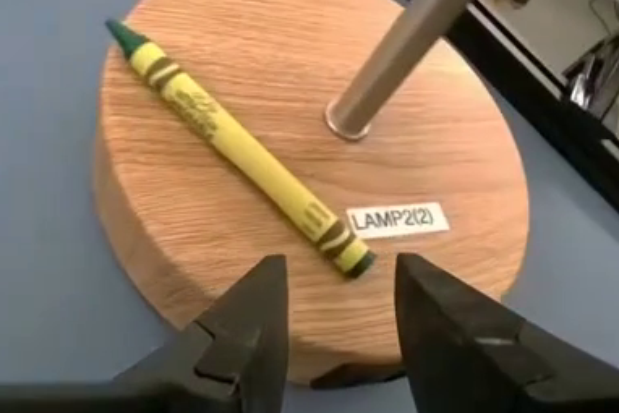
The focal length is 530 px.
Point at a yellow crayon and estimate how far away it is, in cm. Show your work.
Pixel: (204, 115)
Opposite edges: (107, 22), (365, 269)
Size in pixels = sqrt((365 - 107)^2 + (269 - 22)^2) = 357 px
Real size ≈ 9.2 cm
Distance = focal length * real size / size in pixels = 530 * 9.2 / 357 = 13.7 cm
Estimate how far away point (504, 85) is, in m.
0.25
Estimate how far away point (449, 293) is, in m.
0.08
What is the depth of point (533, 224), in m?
0.21
